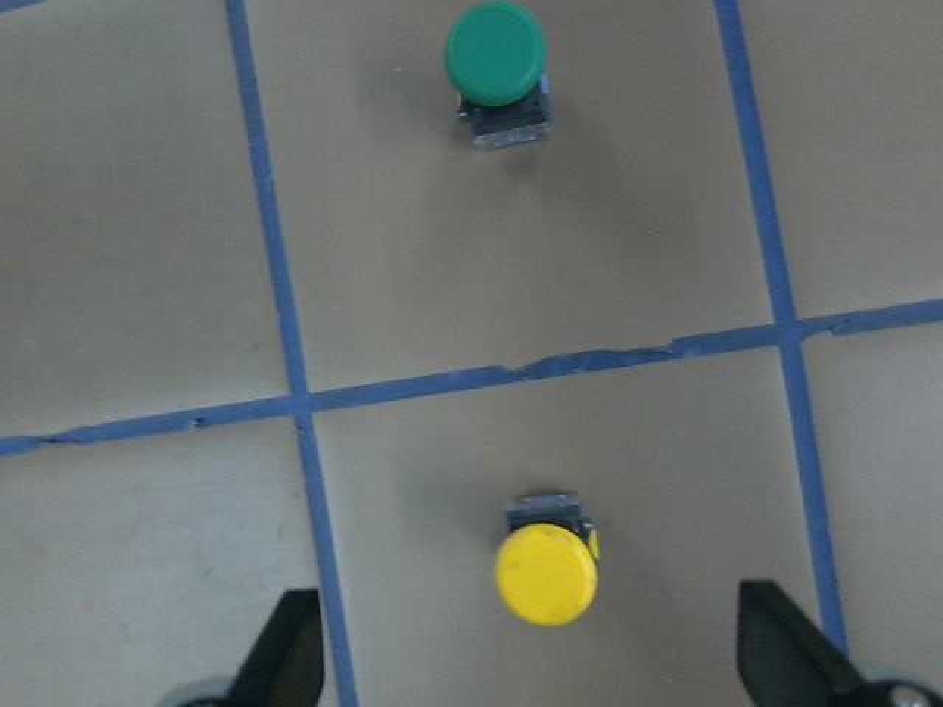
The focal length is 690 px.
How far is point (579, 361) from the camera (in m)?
0.326
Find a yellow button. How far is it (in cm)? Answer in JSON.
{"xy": [545, 570], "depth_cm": 25.4}
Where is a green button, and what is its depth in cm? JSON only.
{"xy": [495, 55], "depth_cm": 25.1}
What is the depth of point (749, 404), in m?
0.315
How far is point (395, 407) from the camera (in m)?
0.340
